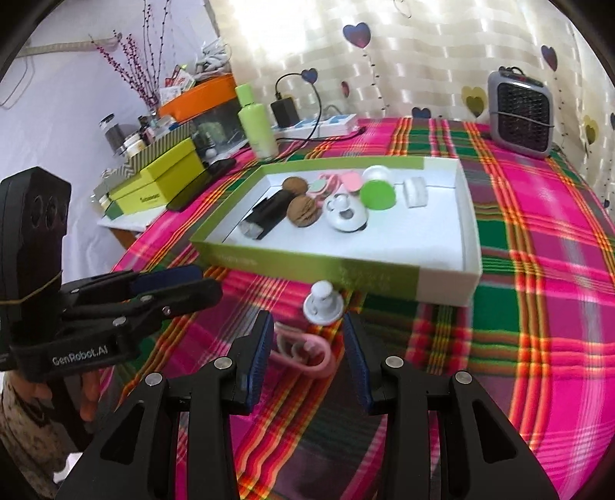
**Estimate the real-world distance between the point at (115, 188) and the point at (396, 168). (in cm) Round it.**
64

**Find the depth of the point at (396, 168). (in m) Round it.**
0.22

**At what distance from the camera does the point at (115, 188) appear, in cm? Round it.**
45

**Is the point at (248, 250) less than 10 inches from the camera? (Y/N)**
Y

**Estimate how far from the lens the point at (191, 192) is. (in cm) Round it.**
39

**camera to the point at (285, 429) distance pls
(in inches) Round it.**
4

